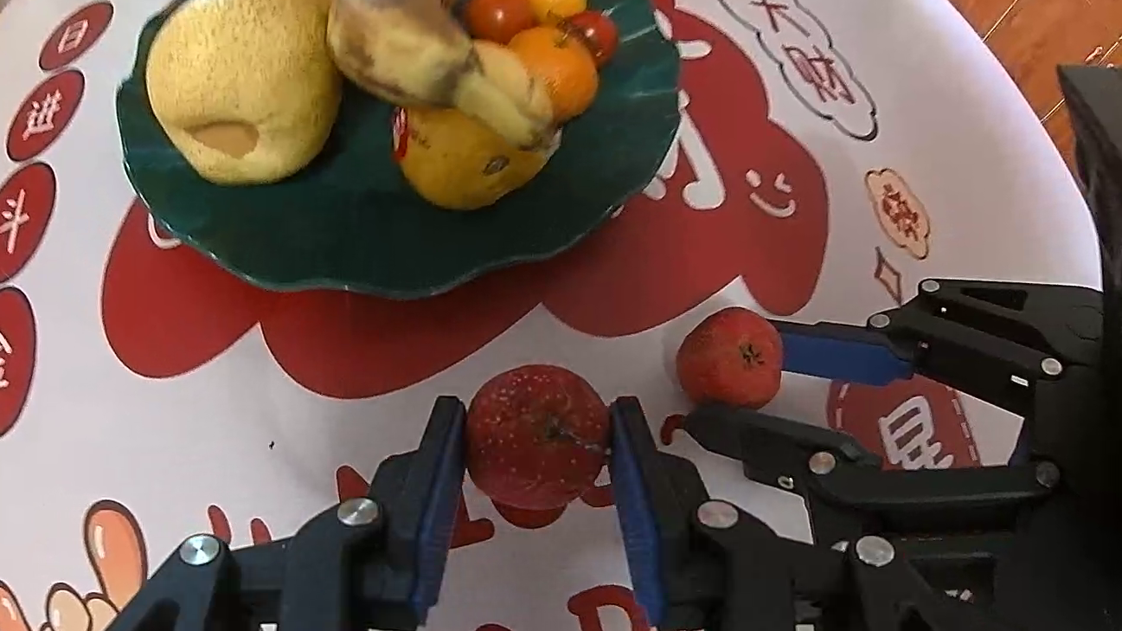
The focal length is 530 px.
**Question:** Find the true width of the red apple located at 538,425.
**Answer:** 0.029 meters

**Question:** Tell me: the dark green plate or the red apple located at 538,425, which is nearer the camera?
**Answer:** The red apple

